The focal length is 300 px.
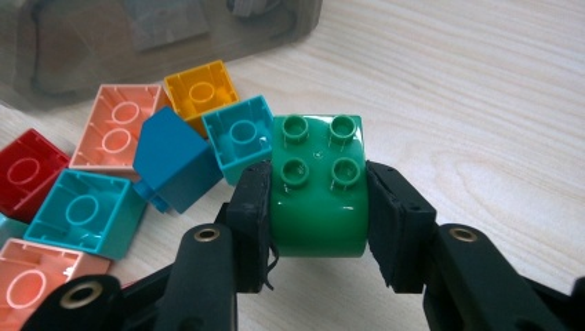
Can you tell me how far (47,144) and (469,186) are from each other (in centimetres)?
20.5

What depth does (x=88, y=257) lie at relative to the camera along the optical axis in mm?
117

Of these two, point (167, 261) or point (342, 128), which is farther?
point (167, 261)

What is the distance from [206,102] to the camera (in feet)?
0.50

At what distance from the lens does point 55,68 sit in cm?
14.7

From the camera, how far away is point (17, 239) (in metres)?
0.12

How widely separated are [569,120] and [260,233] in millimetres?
198

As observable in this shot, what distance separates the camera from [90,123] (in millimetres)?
142

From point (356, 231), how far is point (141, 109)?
0.410 ft

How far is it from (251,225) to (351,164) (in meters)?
0.04

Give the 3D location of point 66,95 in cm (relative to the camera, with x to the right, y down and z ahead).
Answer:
(-12.3, -3.8, 16.3)

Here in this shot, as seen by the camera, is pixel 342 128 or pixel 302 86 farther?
pixel 302 86

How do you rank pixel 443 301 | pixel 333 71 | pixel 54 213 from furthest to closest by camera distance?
pixel 333 71, pixel 54 213, pixel 443 301

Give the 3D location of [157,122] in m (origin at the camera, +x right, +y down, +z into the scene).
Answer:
(-0.060, -0.019, 0.133)

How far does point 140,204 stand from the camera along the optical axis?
0.455ft

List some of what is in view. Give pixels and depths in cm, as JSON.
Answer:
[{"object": "green four-stud brick", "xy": [318, 221], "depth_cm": 8.8}, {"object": "teal brick", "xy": [242, 135], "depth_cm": 14.7}]

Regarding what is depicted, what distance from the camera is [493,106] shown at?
0.18m

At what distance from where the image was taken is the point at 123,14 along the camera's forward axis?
13.8cm
